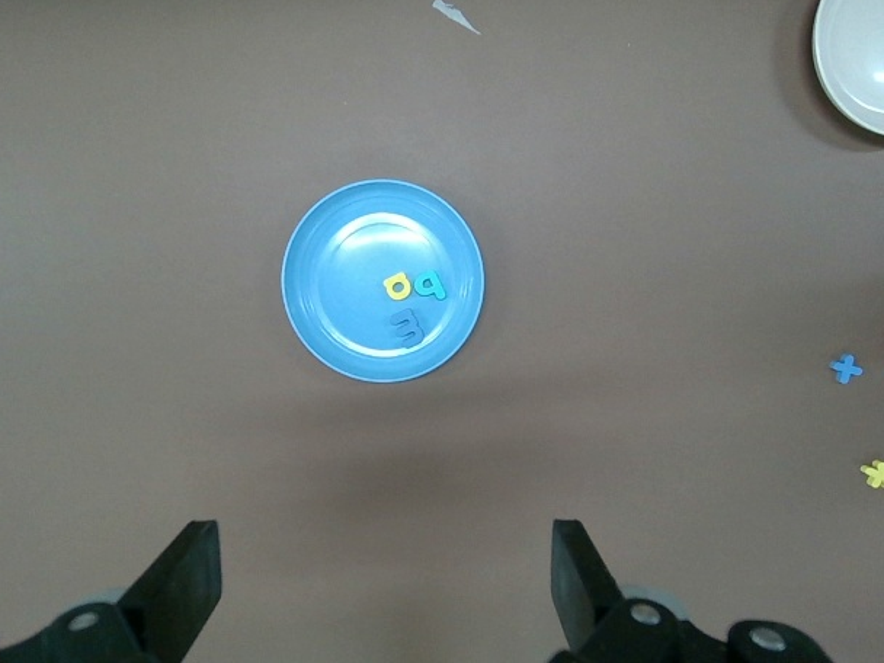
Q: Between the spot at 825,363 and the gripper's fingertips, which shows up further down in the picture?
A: the gripper's fingertips
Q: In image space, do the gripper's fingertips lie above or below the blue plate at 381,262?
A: below
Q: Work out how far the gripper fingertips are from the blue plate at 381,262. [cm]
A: 41.8
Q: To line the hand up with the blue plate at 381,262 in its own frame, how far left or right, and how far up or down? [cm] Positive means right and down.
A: [-3.2, -8.5]
